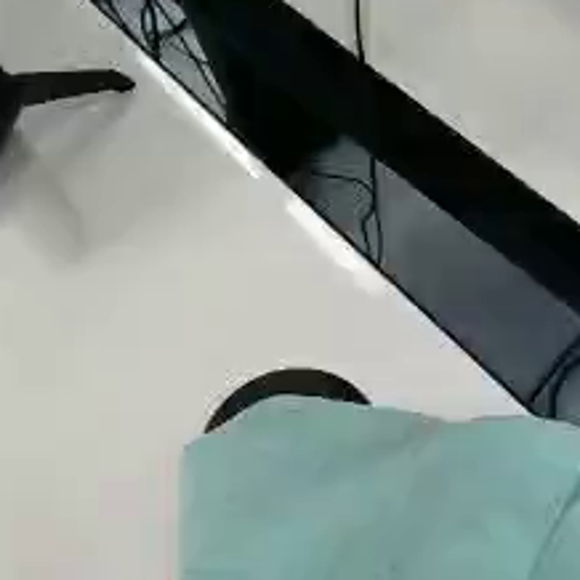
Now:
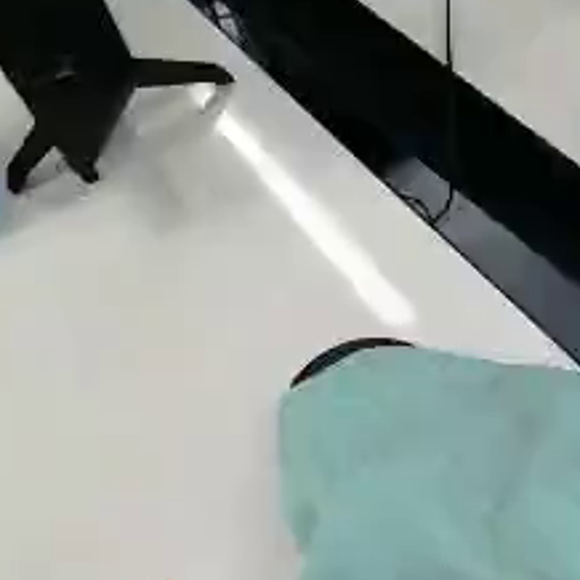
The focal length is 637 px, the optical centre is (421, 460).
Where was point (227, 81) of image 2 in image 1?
[127, 87]
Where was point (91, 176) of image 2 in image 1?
out of view
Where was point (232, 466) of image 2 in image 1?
[149, 516]
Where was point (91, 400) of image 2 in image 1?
[2, 452]
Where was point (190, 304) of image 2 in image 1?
[98, 341]
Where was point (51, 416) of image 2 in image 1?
out of view
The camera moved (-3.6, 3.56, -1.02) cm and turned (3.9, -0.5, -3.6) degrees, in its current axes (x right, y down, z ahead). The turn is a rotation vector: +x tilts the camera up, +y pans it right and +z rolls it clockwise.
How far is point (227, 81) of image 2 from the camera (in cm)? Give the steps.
Match in image 1: (127, 87)
Lens distortion: small
Without the rotation = (127, 87) rotated by (-3.9, 0.5, 3.6) degrees = (166, 128)
Parallax in x = 166 - 227 = -61 px
Pixels from centre = 166 - 421 = -255 px
Depth = (focal length * move right - pixels from centre * move ahead) / parallax = (637 * (-3.6) - (-255) * (-1.02)) / (-61) = (-2293.2 - 260.1) / (-61) = -2553.3 / (-61) = 41.9 cm
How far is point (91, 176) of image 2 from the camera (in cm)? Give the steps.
Match in image 1: out of view, so can't triangulate
Depth ≈ 32.7 cm
